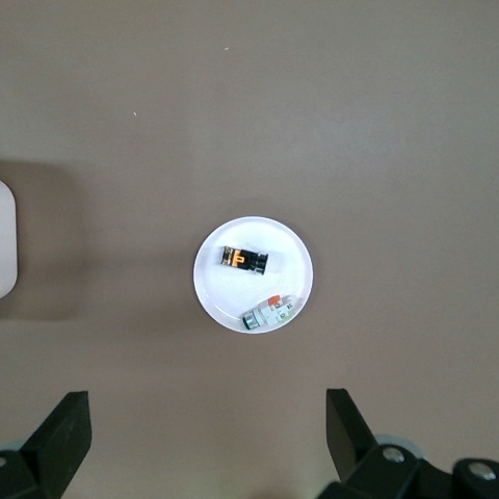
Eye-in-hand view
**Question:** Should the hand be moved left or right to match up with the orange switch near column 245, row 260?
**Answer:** right

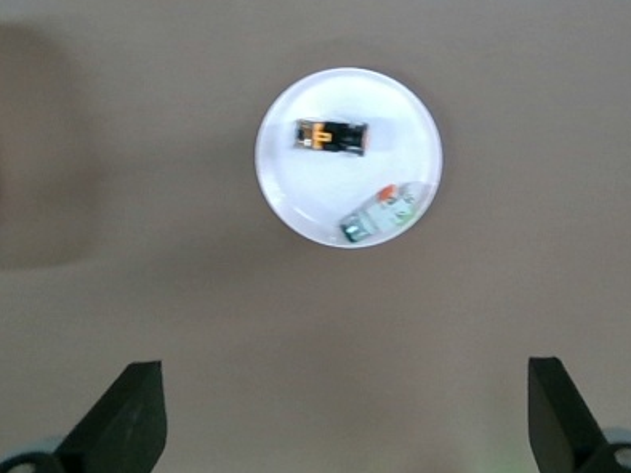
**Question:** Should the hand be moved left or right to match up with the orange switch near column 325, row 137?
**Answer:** left

